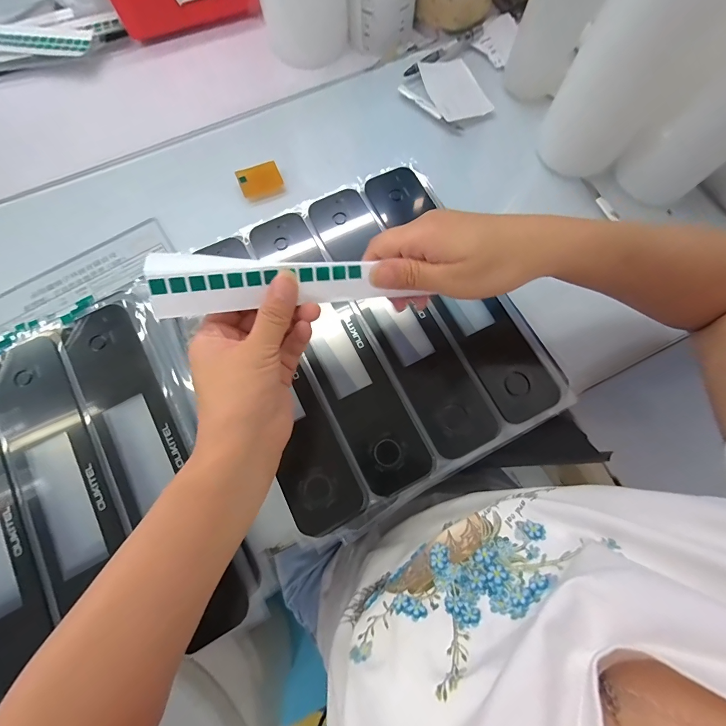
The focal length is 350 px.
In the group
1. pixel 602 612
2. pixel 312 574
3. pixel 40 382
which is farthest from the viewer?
pixel 312 574

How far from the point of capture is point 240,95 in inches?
20.84

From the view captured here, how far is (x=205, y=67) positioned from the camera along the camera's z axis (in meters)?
0.500

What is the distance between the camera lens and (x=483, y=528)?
0.837ft

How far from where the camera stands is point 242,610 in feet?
0.925

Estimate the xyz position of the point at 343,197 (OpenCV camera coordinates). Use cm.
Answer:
(-2.2, -18.9, 39.8)

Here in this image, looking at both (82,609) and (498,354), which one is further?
(498,354)

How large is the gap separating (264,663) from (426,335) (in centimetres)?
72.2

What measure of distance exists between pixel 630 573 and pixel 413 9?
0.673 meters

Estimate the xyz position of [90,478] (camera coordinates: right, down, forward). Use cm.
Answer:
(-24.0, 10.1, 30.6)

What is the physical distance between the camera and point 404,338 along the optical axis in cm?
35.6

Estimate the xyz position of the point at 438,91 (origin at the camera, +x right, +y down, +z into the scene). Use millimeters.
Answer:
(99, -357, 457)

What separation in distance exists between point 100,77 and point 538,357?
0.673 metres

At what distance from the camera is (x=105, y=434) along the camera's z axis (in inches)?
12.47

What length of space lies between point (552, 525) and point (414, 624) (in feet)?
0.362

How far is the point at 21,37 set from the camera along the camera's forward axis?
46.8cm

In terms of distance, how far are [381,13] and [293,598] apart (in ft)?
2.560

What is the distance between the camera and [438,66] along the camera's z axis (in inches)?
18.41

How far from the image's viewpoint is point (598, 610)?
16.1cm

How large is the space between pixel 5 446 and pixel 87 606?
21.6 centimetres

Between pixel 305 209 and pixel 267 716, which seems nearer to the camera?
pixel 305 209

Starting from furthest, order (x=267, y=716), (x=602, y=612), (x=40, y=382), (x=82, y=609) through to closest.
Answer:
(x=267, y=716) → (x=40, y=382) → (x=82, y=609) → (x=602, y=612)

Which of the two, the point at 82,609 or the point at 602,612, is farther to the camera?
the point at 82,609
